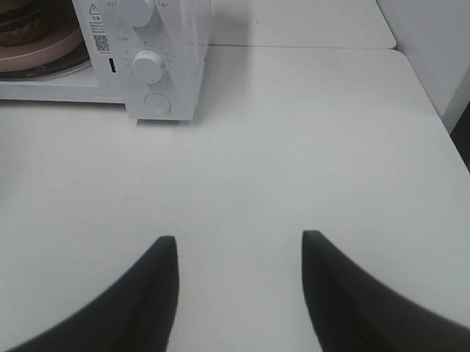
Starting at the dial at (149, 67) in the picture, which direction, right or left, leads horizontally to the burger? Left.
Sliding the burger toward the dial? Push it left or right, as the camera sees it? Right.
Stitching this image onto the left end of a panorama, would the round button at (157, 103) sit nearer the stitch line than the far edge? No.
